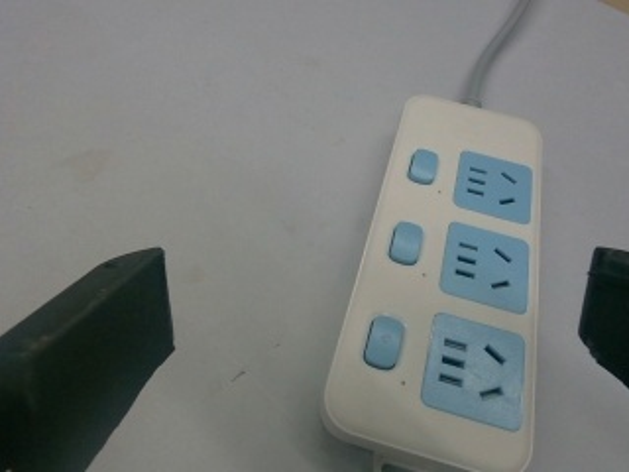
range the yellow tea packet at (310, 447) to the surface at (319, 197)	Not in the image
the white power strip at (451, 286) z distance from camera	6.4 inches
